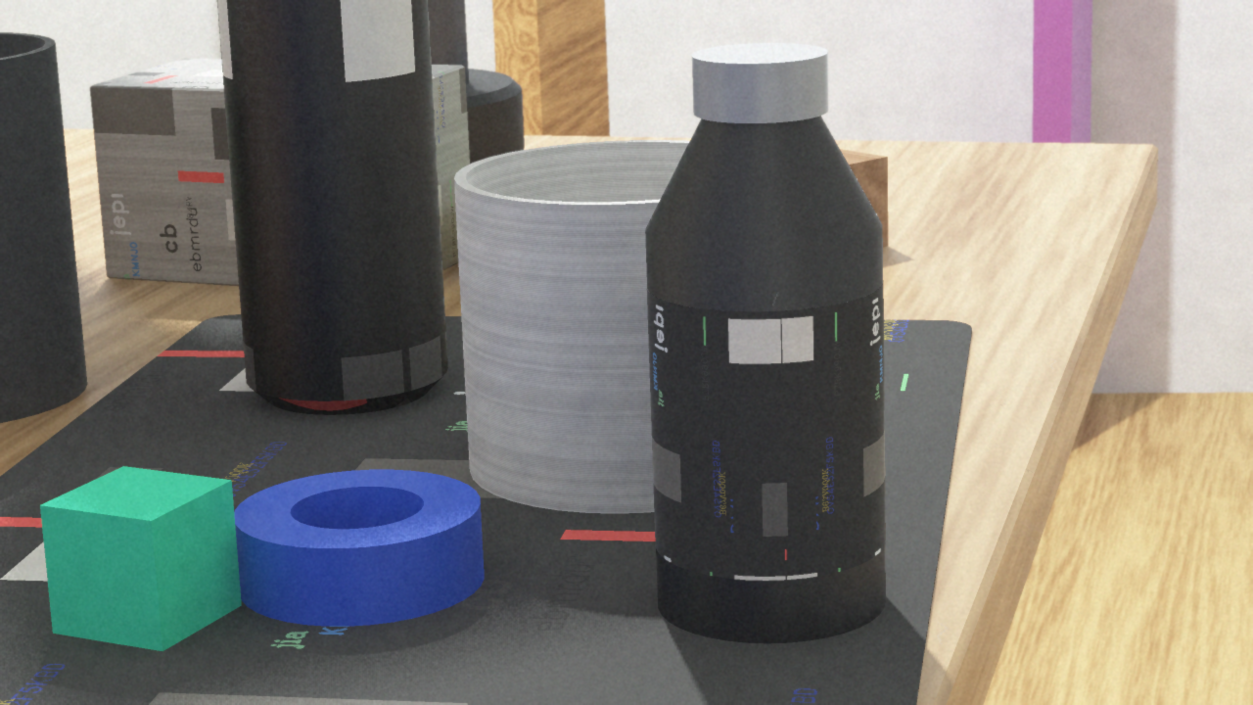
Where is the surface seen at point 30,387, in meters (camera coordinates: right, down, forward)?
(-0.180, 0.011, 0.767)

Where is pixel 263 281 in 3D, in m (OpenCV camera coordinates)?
(-0.107, -0.021, 0.745)

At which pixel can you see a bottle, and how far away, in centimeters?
(766, 362), 54.9 centimeters

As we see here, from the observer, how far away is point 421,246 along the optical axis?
75.0cm

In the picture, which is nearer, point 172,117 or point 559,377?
point 559,377

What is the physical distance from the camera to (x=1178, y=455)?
3234 millimetres

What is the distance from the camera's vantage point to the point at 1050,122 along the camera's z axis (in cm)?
315.1

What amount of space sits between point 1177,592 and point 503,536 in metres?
2.224

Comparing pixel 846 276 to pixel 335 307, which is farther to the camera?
pixel 335 307

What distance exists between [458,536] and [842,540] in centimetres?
9.2

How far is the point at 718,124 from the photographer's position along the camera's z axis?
1.815 feet

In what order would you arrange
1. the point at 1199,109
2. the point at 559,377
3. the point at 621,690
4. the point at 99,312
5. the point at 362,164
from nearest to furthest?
the point at 621,690, the point at 559,377, the point at 362,164, the point at 99,312, the point at 1199,109

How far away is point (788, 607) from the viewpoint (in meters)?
0.563

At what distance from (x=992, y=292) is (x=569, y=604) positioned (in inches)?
12.81

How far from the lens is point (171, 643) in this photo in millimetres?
577

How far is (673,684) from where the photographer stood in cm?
54.5

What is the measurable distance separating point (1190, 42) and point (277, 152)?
9.219 ft

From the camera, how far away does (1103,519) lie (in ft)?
9.864
